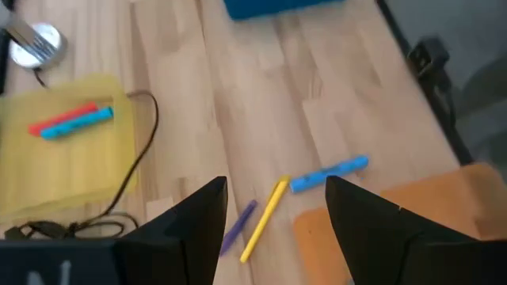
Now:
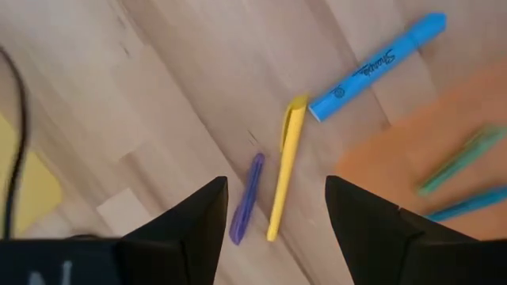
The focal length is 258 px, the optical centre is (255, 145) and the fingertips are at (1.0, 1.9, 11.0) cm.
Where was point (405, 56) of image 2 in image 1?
[346, 171]
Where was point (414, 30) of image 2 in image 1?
[352, 160]
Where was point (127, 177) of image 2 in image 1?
[174, 190]
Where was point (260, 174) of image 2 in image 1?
[250, 214]
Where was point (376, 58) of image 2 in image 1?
[330, 167]
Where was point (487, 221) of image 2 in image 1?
out of view
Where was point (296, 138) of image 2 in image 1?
[277, 197]
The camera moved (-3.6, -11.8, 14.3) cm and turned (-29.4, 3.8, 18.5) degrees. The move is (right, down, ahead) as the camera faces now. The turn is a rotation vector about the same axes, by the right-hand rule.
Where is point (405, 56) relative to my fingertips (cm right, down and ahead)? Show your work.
In image 1: (346, 171)
Lens distortion: small
With the camera's turn undone = (346, 171) rotated by (29.4, -3.8, -18.5) degrees = (317, 3)
Disparity in x = 317 − 405 = -88 px
Pixels from centre = 317 − 255 = 62 px
Depth = (focal length × move right − pixels from centre × move ahead) / disparity = (258 × (-3.6) − 62 × 14.3) / (-88) = (-928.8 − 886.6) / (-88) = -1815.4 / (-88) = 20.6 cm
Right of the camera ≈ 12.1 cm
Down from the camera ≈ -7.2 cm
From the fingertips = (right, down, depth) − fingertips = (12.1, -7.2, 20.6) − (1.0, 1.9, 11.0) = (11.1, -9.1, 9.6) cm
If I closed now, would that point be between the fingertips? no
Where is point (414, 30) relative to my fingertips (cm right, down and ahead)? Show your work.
In image 1: (352, 160)
Lens distortion: small
With the camera's turn undone = (352, 160) rotated by (29.4, -3.8, -18.5) degrees = (322, -12)
Disparity in x = 322 − 414 = -92 px
Pixels from centre = 322 − 255 = 67 px
Depth = (focal length × move right − pixels from centre × move ahead) / disparity = (258 × (-3.6) − 67 × 14.3) / (-92) = (-928.8 − 958.1) / (-92) = -1886.9 / (-92) = 20.5 cm
Right of the camera ≈ 12.8 cm
Down from the camera ≈ -9.3 cm
From the fingertips = (right, down, depth) − fingertips = (12.8, -9.3, 20.5) − (1.0, 1.9, 11.0) = (11.8, -11.2, 9.5) cm
If I closed now, would that point be between the fingertips? no
